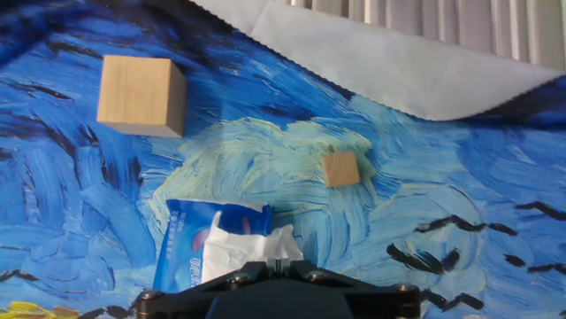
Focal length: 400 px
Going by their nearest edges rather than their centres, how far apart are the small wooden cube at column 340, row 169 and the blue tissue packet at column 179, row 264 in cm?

5.5 centimeters

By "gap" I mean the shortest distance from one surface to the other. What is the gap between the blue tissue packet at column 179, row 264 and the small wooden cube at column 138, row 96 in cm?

5.9 centimeters

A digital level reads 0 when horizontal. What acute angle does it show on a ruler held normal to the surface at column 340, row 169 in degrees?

88 degrees

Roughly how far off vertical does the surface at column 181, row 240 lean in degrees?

79 degrees

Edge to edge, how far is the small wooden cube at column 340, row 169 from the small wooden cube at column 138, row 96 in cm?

13.5 centimeters

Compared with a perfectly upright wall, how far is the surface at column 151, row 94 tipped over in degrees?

89 degrees

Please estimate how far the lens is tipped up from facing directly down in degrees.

7 degrees

